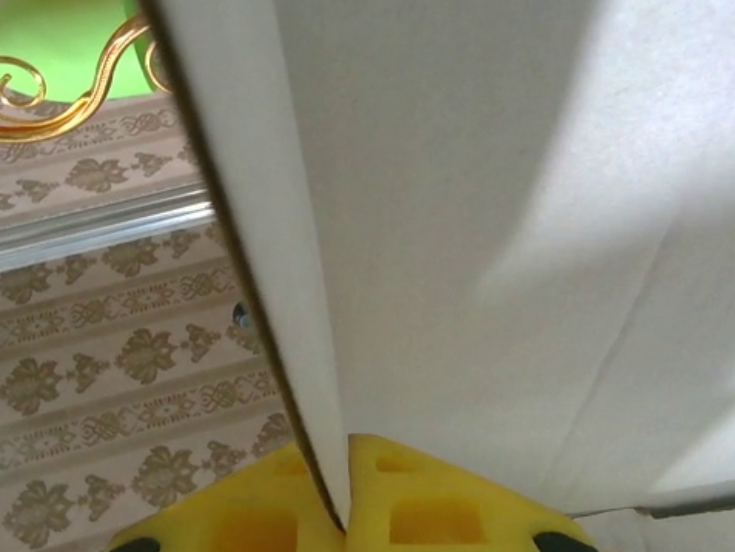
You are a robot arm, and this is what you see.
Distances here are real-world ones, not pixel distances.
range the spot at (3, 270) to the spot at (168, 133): 29.1 cm
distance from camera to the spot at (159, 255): 75.9 cm
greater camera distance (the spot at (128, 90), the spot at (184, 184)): the spot at (184, 184)
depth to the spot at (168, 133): 66.6 cm
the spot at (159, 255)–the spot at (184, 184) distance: 9.6 cm
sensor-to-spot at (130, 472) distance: 65.8 cm
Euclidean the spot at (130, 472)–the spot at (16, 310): 25.1 cm
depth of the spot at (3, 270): 73.7 cm
